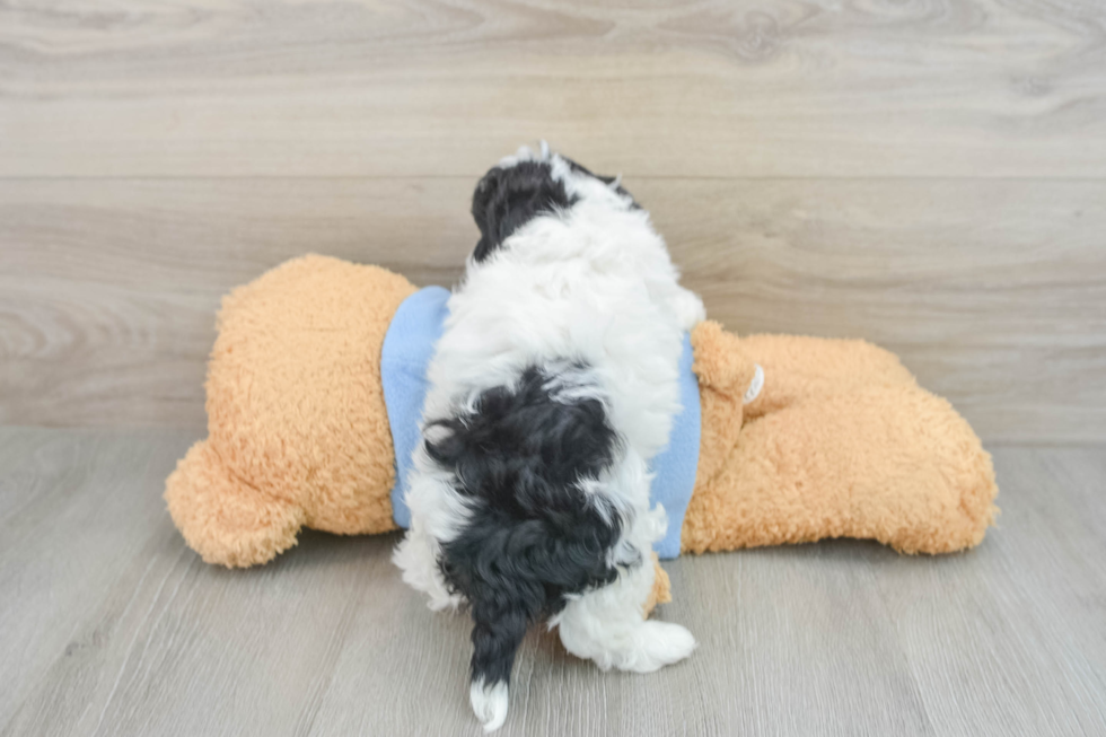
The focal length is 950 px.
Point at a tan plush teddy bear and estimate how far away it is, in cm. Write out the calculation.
Pixel: (746, 430)
Endpoints: (210, 408), (989, 458)
Span in the image = √((989 - 210)² + (458 - 408)²) = 781 px
True span ≈ 41.5 cm
Depth = focal length · true span / span in the image = 950 · 41.5 / 781 = 50.5 cm
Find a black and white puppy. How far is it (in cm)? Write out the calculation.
Pixel: (549, 423)
Endpoints: (499, 726), (571, 161)
Span in the image = √((571 - 499)² + (726 - 161)²) = 570 px
True span ≈ 25.4 cm
Depth = focal length · true span / span in the image = 950 · 25.4 / 570 = 42.3 cm
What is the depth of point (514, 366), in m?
0.423
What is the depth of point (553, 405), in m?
0.411
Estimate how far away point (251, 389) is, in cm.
49.2
